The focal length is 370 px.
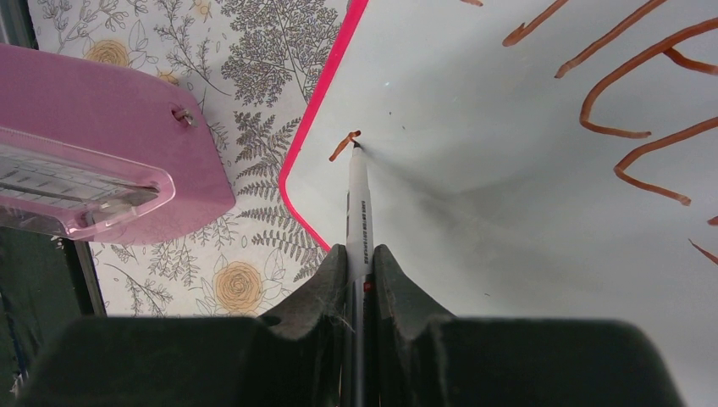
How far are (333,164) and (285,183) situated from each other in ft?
0.180

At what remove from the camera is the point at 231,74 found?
0.291m

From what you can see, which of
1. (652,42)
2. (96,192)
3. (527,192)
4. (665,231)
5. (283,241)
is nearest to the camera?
(652,42)

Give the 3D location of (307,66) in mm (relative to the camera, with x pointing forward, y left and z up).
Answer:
(285, 43, 110)

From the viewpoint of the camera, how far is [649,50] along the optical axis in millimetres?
93

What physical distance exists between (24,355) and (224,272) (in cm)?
18.4

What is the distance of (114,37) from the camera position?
30.1 cm

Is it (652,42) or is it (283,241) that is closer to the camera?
(652,42)

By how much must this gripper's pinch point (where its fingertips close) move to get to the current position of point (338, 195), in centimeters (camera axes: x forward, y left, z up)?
(6.5, 1.3, 2.6)

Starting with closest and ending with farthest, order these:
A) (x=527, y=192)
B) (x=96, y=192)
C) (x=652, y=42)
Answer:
1. (x=652, y=42)
2. (x=527, y=192)
3. (x=96, y=192)

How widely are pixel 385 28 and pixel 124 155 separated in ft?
0.505

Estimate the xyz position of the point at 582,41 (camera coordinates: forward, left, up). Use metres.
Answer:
(0.100, -0.061, 0.046)

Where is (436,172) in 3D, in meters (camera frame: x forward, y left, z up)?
(0.164, -0.033, 0.016)

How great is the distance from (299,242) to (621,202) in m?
0.212

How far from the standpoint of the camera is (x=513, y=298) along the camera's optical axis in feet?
0.581

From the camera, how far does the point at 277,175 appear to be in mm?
285

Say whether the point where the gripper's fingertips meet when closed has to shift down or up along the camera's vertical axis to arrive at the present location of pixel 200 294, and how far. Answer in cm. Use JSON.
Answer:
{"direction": "down", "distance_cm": 5.0}

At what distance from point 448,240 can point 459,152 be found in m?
0.052

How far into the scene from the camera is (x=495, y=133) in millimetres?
135

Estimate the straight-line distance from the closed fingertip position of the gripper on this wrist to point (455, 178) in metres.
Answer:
0.053

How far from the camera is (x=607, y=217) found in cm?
12.6

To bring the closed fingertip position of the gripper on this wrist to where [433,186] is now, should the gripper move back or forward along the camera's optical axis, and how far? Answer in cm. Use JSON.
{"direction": "forward", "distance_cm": 2.1}

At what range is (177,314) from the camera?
0.949ft

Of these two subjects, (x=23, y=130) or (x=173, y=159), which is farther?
(x=173, y=159)

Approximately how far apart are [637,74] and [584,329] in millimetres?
95

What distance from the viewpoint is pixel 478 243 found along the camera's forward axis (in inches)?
6.78

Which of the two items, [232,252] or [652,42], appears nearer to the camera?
[652,42]
